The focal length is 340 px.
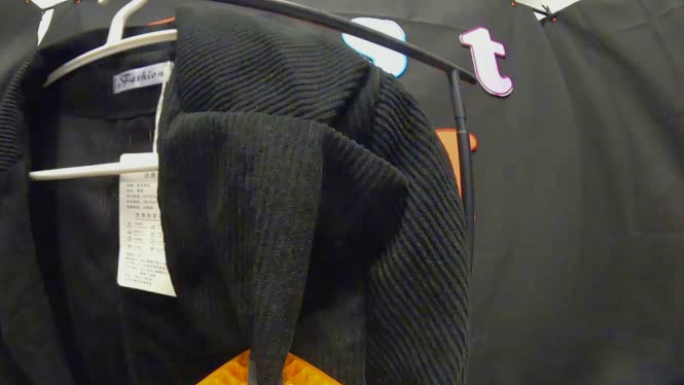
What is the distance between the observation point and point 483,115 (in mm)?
925

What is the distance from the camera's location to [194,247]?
0.140m

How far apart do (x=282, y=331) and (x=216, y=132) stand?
0.318 ft

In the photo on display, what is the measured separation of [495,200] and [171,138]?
0.968 m

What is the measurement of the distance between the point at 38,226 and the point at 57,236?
0.060ft

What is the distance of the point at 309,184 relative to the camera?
4.99 inches

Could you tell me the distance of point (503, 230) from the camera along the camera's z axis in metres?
0.933

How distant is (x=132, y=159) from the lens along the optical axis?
0.622 ft

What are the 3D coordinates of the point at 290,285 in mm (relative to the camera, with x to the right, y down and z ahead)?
(-19, 41, 122)

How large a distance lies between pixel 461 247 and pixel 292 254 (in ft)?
0.258

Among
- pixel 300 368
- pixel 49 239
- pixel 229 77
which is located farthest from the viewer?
pixel 49 239

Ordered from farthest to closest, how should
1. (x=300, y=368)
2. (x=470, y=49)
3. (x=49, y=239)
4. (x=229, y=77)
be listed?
1. (x=470, y=49)
2. (x=49, y=239)
3. (x=229, y=77)
4. (x=300, y=368)

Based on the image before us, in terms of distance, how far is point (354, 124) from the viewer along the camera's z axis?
15.2cm

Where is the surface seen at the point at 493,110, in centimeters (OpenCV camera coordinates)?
(48.7, -28.0, 92.9)

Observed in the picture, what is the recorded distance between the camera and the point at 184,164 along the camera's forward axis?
0.430 feet

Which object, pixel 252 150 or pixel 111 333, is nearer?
pixel 252 150

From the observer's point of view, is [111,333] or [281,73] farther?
[111,333]

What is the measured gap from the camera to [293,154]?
0.416ft

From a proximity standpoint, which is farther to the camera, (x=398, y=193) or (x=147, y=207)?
(x=147, y=207)

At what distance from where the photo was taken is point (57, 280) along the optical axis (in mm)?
177

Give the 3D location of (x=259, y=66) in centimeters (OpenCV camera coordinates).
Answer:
(-3.8, -7.1, 14.8)

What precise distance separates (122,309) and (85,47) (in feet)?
0.801

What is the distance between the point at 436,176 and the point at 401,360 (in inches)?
3.95
